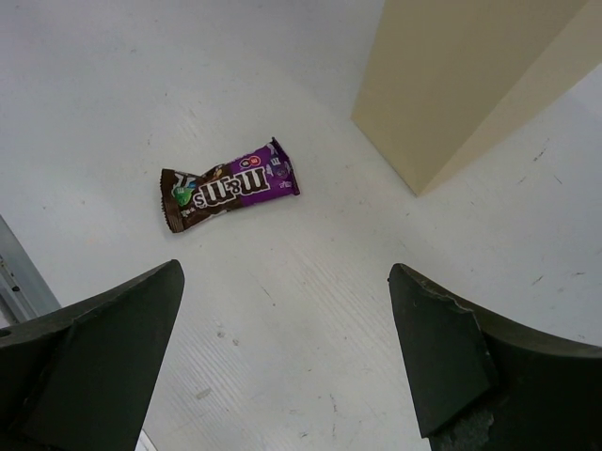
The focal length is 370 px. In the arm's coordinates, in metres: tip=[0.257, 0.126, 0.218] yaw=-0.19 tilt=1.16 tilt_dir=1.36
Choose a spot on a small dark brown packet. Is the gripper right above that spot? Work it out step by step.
Small dark brown packet: at (258, 178)
Going straight down, the gripper lands at: (284, 306)
Offset right in the picture ~ -0.027 m
Offset up in the picture ~ 0.116 m
Picture right, in the arm's axes = (cos(yaw), sin(yaw)) = (cos(-0.19), sin(-0.19)) = (0.982, -0.189)
Picture up, in the arm's axes = (-sin(yaw), cos(yaw)) = (0.189, 0.982)
Move = offset right * picture right + offset up * picture up = -0.027 * (0.982, -0.189) + 0.116 * (0.189, 0.982) = (-0.005, 0.119) m
New position = tip + move = (0.257, 0.126) + (-0.005, 0.119) = (0.252, 0.245) m
Distance to move = sqrt((-0.005)**2 + 0.119**2) = 0.119 m
Lined up (within 0.02 m)? 0.119 >= 0.02, so no
